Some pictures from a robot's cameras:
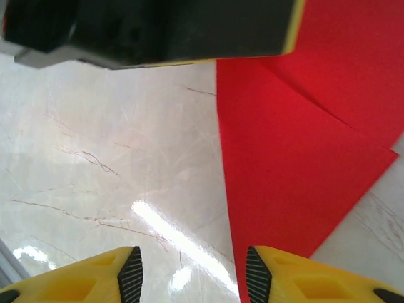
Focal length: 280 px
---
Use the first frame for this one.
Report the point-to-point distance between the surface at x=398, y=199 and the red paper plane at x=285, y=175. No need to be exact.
4 cm
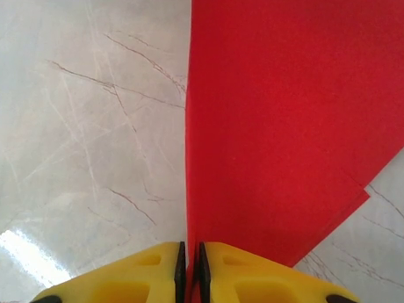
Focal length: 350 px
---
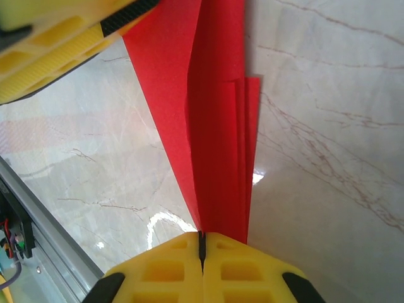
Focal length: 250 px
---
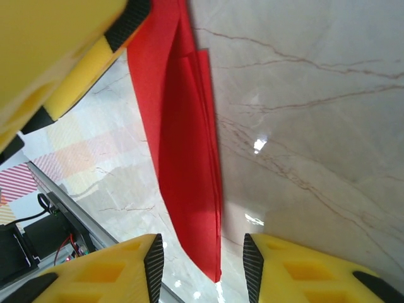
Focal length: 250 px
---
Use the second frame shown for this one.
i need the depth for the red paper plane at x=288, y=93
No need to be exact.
11 cm
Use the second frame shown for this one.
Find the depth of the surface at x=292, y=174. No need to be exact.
10 cm
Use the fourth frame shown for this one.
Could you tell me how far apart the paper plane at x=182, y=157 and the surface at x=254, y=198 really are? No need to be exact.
3 cm
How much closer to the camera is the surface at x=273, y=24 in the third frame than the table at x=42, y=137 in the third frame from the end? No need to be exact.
5 cm
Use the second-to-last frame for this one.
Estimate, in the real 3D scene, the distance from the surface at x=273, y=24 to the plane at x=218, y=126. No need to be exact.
3 cm
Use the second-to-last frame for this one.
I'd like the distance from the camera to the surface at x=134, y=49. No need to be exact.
10 cm
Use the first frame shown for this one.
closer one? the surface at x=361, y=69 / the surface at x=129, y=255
the surface at x=129, y=255
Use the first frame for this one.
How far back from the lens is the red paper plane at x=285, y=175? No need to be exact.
13 cm
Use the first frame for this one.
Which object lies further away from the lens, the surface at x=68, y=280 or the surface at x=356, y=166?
the surface at x=356, y=166
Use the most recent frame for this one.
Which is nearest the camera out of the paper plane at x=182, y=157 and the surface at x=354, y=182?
the surface at x=354, y=182
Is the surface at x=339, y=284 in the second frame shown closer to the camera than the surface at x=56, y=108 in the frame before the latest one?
yep
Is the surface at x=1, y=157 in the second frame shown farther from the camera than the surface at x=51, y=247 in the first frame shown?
nope
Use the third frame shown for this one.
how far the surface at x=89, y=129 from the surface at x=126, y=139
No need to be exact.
4 cm
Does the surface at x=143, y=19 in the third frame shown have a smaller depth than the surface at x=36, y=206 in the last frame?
yep
